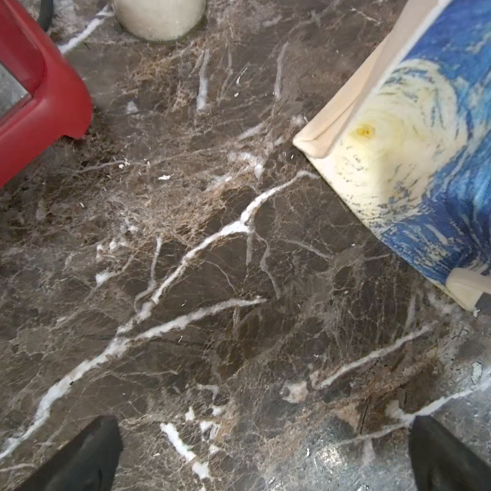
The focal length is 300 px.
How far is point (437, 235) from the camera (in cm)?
19.1
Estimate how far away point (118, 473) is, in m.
0.17
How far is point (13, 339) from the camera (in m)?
0.17
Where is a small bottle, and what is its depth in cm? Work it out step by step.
Location: (157, 15)
Opposite edges: (116, 16), (202, 16)
Apparent span = 202 - 116 = 86 px
Actual span ≈ 5.5 cm
Depth = focal length × actual span / apparent span = 300 × 5.5 / 86 = 19.2 cm
